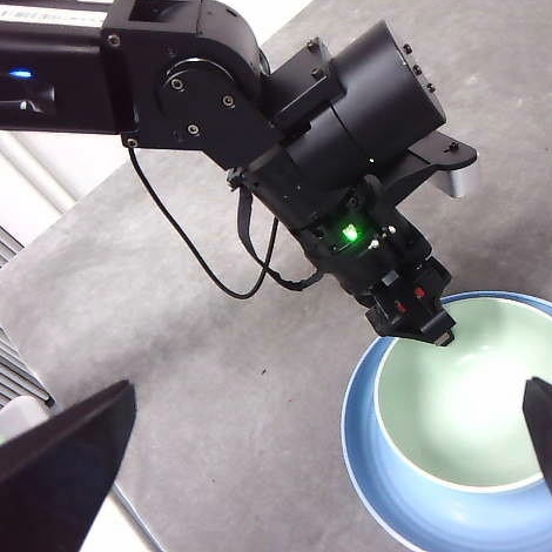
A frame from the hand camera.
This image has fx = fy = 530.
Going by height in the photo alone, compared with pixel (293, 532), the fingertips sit higher.
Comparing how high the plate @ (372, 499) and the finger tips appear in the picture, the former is lower.
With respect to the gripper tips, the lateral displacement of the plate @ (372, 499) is 2.9 centimeters right.
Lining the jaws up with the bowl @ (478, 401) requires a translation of 10.9 centimeters right and 15.9 centimeters down.
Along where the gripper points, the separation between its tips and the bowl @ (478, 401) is 22.3 centimeters.
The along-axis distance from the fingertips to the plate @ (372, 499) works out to 17.2 centimeters.
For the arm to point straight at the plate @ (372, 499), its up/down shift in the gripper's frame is 20.1 centimeters down.
